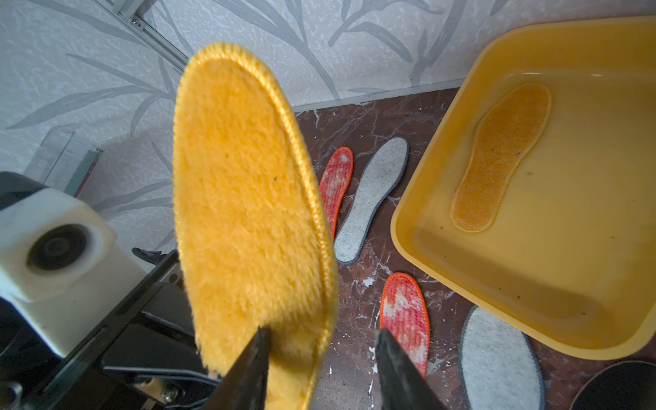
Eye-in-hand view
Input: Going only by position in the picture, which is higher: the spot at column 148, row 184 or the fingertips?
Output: In the picture, the spot at column 148, row 184 appears higher than the fingertips.
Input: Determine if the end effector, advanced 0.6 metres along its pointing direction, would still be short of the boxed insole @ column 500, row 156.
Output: no
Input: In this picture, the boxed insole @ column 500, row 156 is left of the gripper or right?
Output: Easy: right.
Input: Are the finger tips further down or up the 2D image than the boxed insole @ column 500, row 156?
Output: In the 2D image, the finger tips appear further down.
